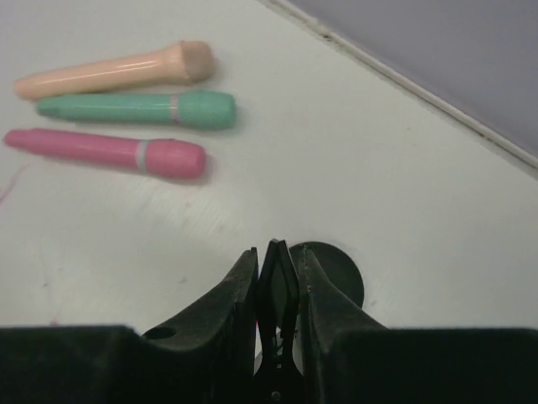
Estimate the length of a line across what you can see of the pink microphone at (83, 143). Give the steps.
Physical size: about 23.5 cm
Edge pixels: (9, 131), (204, 164)
Size in the image = sqrt((204 - 9)^2 + (164 - 131)^2) = 198 px
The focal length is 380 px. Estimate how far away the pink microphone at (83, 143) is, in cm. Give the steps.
Depth = focal length * physical size / size in the image = 380 * 23.5 / 198 = 45.1 cm
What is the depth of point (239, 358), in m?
0.083
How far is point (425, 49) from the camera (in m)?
0.437
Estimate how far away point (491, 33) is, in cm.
36.8
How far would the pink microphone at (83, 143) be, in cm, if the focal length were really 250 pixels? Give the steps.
Depth = focal length * physical size / size in the image = 250 * 23.5 / 198 = 29.7 cm
